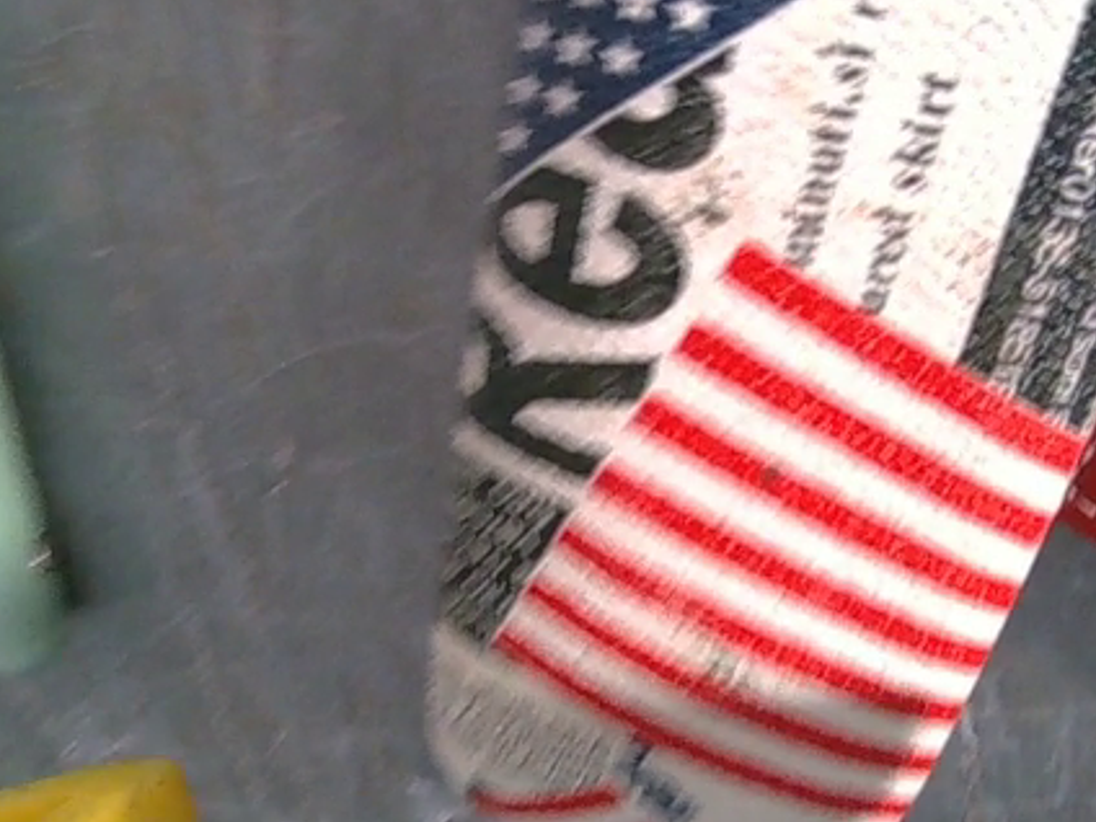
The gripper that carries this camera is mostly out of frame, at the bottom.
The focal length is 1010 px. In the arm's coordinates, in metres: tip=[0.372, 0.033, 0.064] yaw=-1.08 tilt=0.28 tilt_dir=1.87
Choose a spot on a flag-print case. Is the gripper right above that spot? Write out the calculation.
Flag-print case: pixel (787, 342)
Going straight down, the gripper lands at: (732, 725)
Error right in the picture ≈ 0.004 m
Error up in the picture ≈ 0.042 m
Picture right, in the arm's axes = (cos(yaw), sin(yaw)) = (cos(-1.08), sin(-1.08)) = (0.471, -0.882)
Picture up, in the arm's axes = (-sin(yaw), cos(yaw)) = (0.882, 0.471)
Move = error right · picture right + error up · picture up = 0.004 · (0.471, -0.882) + 0.042 · (0.882, 0.471) = (0.039, 0.016) m
New position = tip + move = (0.372, 0.033) + (0.039, 0.016) = (0.411, 0.049) m
Length of the move = √(0.039² + 0.016²) = 0.042 m
Lined up (within 0.02 m)? 0.042 ≥ 0.02, so no
